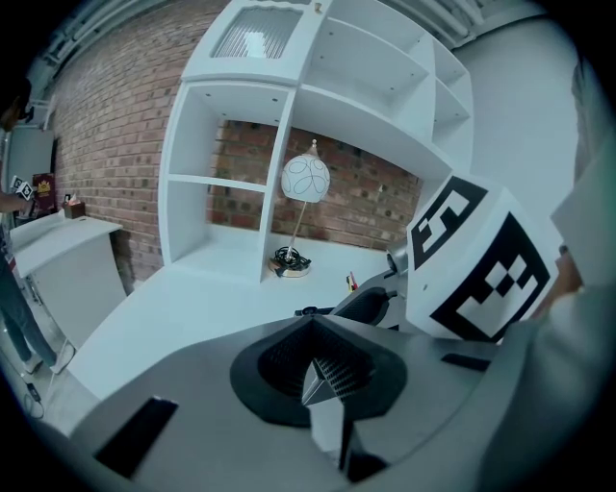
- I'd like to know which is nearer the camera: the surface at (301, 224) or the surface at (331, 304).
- the surface at (331, 304)
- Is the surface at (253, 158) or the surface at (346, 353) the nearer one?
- the surface at (346, 353)
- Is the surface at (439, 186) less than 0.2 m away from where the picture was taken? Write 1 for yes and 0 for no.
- 0
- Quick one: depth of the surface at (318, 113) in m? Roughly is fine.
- 0.34 m
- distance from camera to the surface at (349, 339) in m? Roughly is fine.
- 0.07 m
